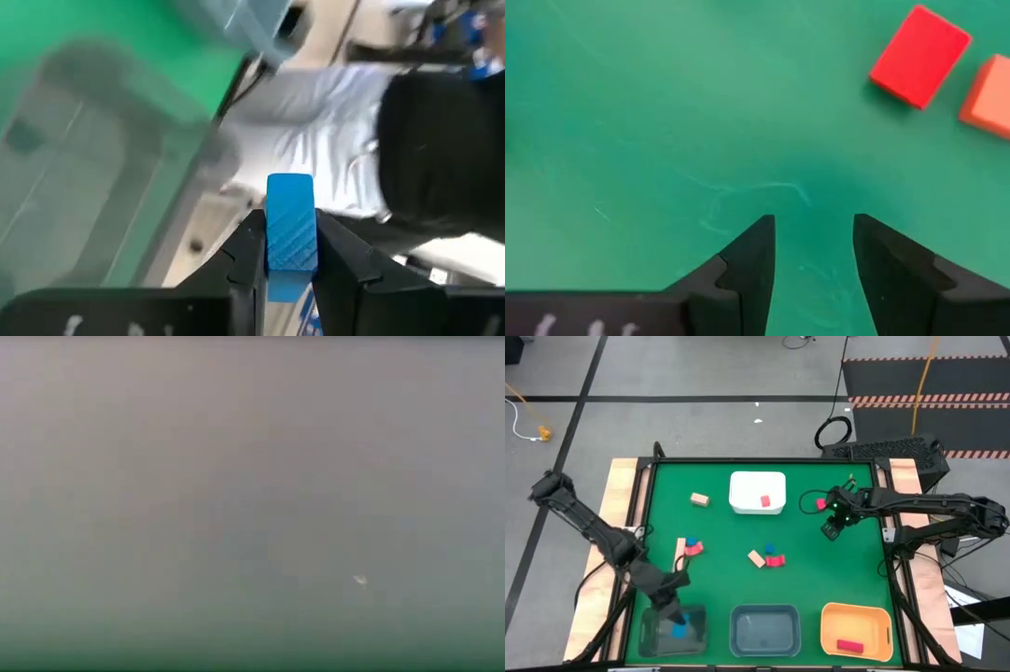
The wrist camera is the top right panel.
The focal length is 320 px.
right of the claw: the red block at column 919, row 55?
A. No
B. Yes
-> B
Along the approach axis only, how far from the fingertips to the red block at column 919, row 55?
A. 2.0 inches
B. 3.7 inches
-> A
